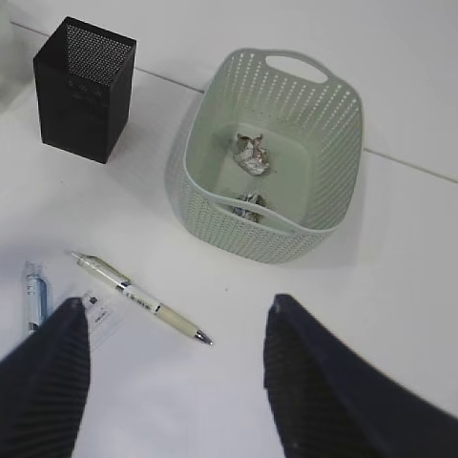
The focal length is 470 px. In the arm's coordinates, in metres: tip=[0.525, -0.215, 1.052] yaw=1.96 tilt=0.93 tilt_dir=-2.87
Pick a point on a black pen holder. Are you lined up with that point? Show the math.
Black pen holder: pixel (84, 66)
Spot straight below the gripper: (114, 412)
Gap right in the image ≈ -0.046 m
Gap up in the image ≈ 0.328 m
Image right, in the arm's axes = (cos(yaw), sin(yaw)) = (cos(1.96), sin(1.96)) = (-0.379, 0.925)
Image up, in the arm's axes = (-sin(yaw), cos(yaw)) = (-0.925, -0.379)
Move = gap right × image right + gap up × image up = -0.046 × (-0.379, 0.925) + 0.328 × (-0.925, -0.379) = (-0.286, -0.167) m
Goal = tip + move = (0.525, -0.215) + (-0.286, -0.167) = (0.239, -0.382) m
Length of the move = √((-0.286)² + (-0.167)²) = 0.331 m
Lined up (within 0.02 m)? 0.331 ≥ 0.02, so no
